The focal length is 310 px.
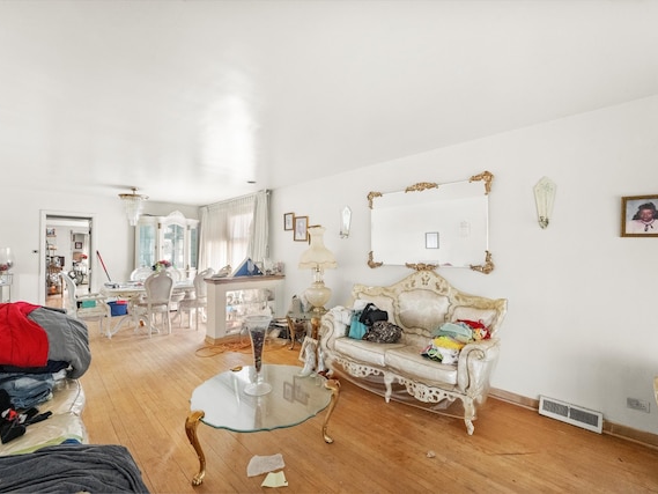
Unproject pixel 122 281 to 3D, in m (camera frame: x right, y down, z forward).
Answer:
(-4.43, 0.74, 6.66)

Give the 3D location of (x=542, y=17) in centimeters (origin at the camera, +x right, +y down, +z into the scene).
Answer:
(98, -105, 145)

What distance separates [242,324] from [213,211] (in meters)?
3.32

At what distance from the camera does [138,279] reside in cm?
583

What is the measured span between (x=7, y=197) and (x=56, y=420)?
581 cm

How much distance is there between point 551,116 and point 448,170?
3.05ft

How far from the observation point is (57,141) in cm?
302

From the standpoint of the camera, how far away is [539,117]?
2.52 metres

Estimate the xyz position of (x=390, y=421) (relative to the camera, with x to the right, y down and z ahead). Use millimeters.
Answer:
(470, 1341, 2418)

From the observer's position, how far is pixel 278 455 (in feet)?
6.50

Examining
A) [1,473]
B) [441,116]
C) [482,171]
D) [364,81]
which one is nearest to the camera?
[1,473]

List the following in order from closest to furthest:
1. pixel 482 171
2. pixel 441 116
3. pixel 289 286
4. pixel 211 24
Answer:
pixel 211 24
pixel 441 116
pixel 482 171
pixel 289 286

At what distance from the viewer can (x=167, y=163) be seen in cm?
382

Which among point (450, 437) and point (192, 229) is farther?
point (192, 229)

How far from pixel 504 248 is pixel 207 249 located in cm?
621

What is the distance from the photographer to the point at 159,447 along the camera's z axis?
2059mm

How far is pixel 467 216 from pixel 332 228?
188 centimetres

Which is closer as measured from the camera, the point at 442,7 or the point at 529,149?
the point at 442,7

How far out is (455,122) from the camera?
8.56ft

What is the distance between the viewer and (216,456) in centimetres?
198

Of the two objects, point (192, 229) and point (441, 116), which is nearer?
point (441, 116)

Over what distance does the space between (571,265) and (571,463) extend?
1375mm

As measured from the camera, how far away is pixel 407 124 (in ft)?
8.74
